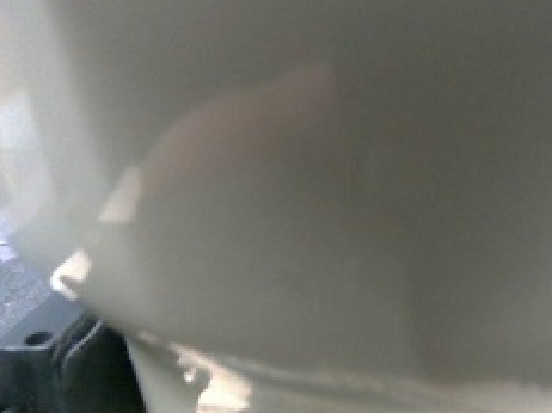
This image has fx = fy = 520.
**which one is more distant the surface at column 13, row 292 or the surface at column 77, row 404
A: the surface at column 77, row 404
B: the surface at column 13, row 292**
B

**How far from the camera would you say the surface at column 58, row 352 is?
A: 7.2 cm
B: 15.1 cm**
A

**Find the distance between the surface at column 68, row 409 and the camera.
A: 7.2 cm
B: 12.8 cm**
A

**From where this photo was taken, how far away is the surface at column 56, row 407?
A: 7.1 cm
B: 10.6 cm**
A

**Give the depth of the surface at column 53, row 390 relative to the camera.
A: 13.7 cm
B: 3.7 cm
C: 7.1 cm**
C

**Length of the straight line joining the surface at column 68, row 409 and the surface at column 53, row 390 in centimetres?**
0.3 cm

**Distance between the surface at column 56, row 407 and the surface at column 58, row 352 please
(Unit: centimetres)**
0.7 cm

